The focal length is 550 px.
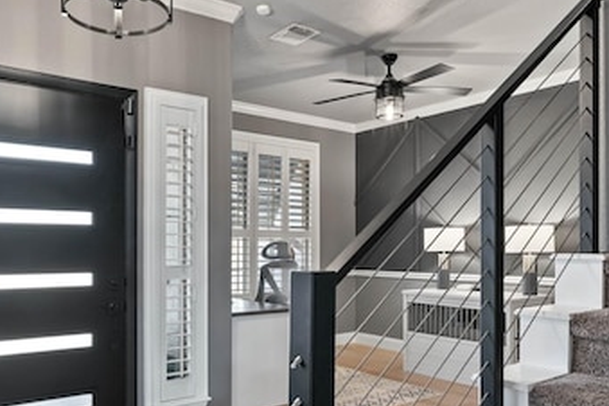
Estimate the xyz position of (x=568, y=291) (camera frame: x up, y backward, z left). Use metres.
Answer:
(-0.33, -2.09, -0.94)

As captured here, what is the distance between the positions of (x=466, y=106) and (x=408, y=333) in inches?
97.0

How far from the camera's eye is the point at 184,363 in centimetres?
322

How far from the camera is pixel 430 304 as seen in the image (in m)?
5.53

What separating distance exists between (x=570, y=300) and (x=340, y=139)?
5328 mm

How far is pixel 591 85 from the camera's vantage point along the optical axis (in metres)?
2.35

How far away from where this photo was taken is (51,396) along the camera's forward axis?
8.85ft

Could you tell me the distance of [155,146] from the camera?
321cm

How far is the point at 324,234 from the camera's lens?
22.8 ft

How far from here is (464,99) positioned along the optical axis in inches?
241

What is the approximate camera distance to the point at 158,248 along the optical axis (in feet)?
10.4

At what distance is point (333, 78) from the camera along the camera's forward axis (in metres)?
5.23

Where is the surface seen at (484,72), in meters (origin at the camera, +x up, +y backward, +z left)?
(1.11, -5.20, -1.54)

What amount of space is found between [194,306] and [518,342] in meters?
1.98

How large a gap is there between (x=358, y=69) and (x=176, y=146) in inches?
87.5

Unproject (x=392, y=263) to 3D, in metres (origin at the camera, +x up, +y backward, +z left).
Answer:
(-0.76, -6.88, -1.05)

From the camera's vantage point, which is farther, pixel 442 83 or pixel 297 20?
pixel 442 83

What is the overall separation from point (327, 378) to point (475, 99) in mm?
5349

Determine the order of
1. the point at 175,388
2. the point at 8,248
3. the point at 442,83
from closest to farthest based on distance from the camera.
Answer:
the point at 8,248 → the point at 175,388 → the point at 442,83

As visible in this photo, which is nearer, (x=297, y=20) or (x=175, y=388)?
(x=175, y=388)

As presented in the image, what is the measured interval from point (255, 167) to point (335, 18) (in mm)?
2662

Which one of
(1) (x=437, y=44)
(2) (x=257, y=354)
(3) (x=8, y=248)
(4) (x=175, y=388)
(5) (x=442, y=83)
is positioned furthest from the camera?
(5) (x=442, y=83)

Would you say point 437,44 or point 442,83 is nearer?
point 437,44
